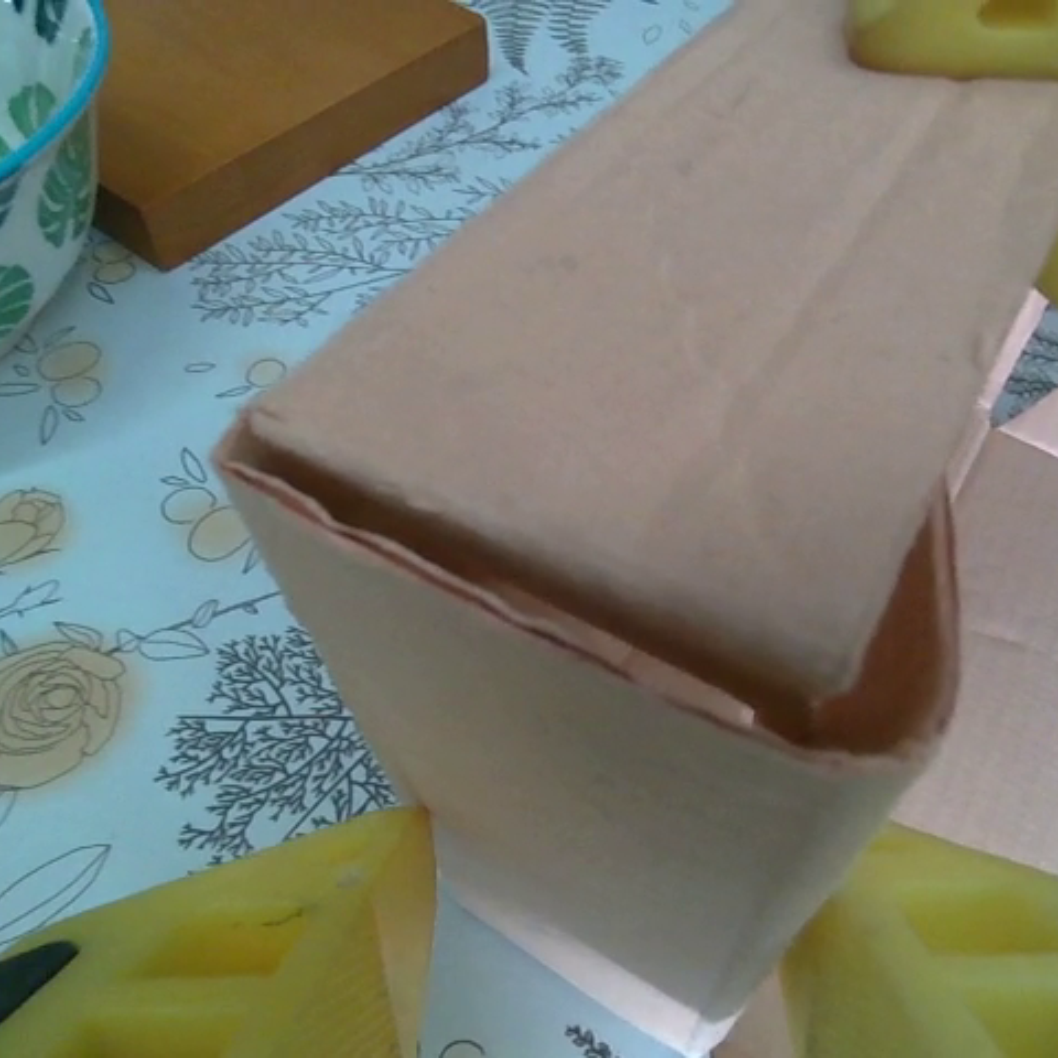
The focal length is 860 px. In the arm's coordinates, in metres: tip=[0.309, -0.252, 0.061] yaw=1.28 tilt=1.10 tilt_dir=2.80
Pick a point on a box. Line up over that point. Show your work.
Box: pixel (618, 444)
Going straight down, the gripper lands at: (599, 844)
Offset right in the image ≈ -0.004 m
Offset up in the image ≈ 0.002 m
Image right, in the arm's axes = (cos(yaw), sin(yaw)) = (cos(1.28), sin(1.28)) = (0.287, 0.958)
Image up, in the arm's axes = (-sin(yaw), cos(yaw)) = (-0.958, 0.287)
Move = offset right × image right + offset up × image up = -0.004 × (0.287, 0.958) + 0.002 × (-0.958, 0.287) = (-0.003, -0.003) m
Goal = tip + move = (0.309, -0.252) + (-0.003, -0.003) = (0.306, -0.255) m
Length of the move = √((-0.003)² + (-0.003)²) = 0.004 m
Lined up to begin with (within 0.02 m)? 0.004 < 0.02, so yes
